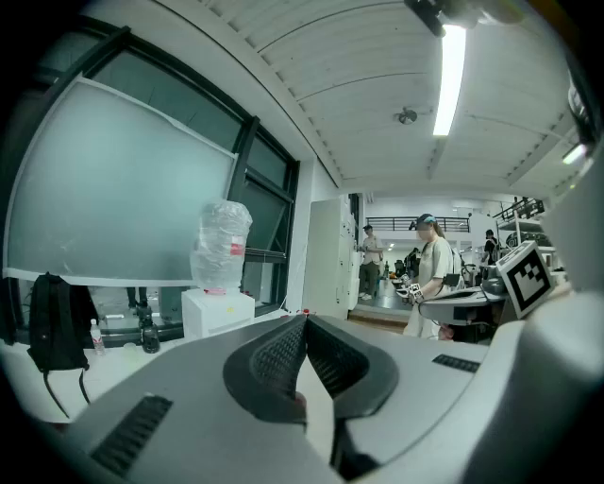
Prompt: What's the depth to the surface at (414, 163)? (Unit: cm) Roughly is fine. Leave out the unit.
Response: 200

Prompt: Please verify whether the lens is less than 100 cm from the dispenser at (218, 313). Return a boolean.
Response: true

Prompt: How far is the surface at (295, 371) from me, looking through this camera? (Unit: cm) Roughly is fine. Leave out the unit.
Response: 8

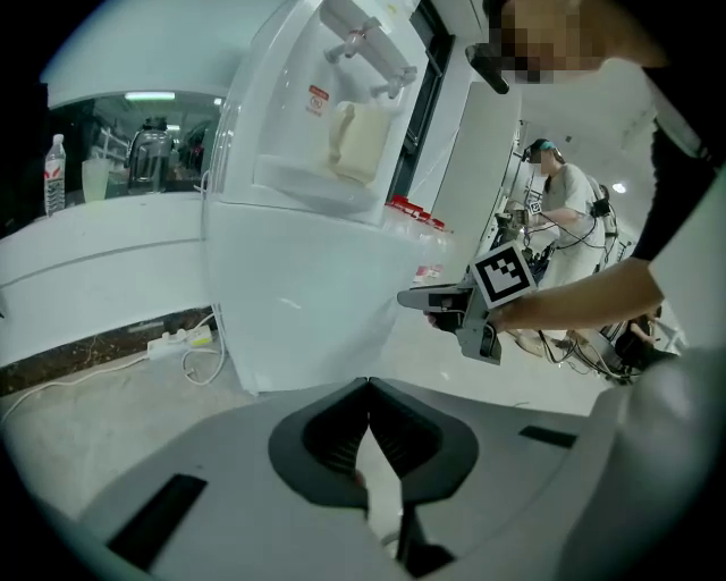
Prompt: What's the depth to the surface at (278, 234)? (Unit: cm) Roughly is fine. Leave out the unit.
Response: 19

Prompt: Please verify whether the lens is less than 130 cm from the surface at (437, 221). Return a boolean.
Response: true

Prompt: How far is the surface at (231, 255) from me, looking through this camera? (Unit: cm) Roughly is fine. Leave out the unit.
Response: 17

